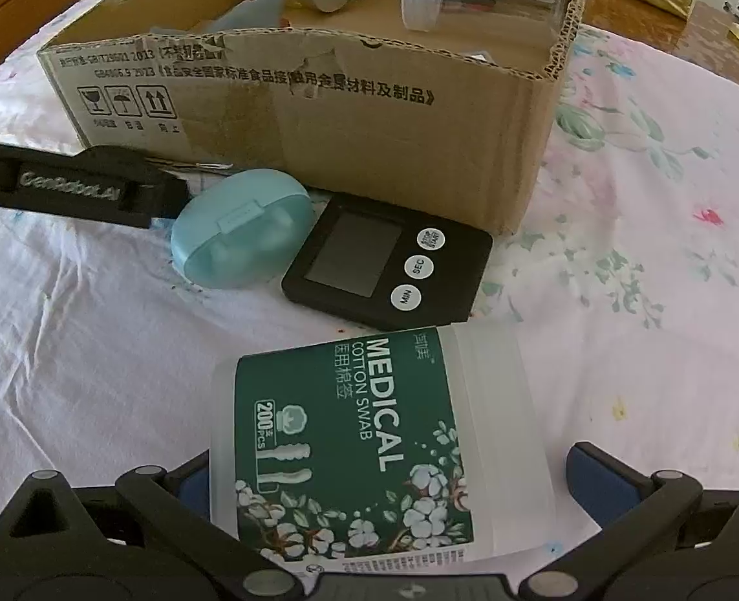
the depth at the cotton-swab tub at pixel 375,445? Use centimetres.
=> 11.4
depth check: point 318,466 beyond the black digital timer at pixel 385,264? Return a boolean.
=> false
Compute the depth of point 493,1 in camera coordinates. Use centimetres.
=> 22.7
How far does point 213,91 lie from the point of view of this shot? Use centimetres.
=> 17.2
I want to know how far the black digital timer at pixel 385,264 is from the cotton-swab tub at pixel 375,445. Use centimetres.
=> 8.0
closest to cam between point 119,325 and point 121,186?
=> point 121,186
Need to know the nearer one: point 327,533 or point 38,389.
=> point 327,533
